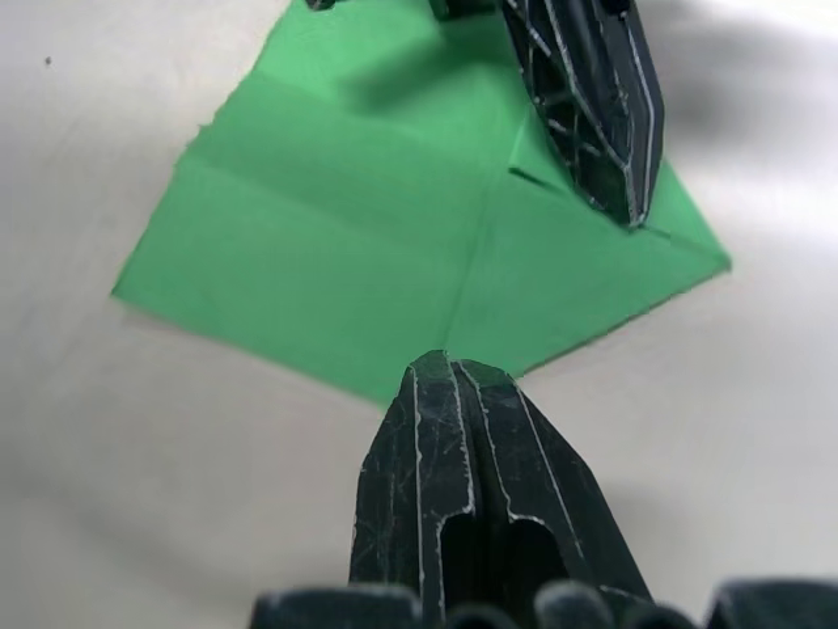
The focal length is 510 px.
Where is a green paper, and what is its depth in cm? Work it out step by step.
Position in the image: (345, 229)
Opposite edges: (219, 112), (625, 320)
Span in pixels = sqrt((625 - 219)^2 + (320 - 112)^2) = 456 px
Physical span ≈ 12.7 cm
Depth = focal length * physical span / span in pixels = 510 * 12.7 / 456 = 14.2 cm
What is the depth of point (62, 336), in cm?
12.1
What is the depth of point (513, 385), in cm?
8.0
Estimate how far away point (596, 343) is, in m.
0.136
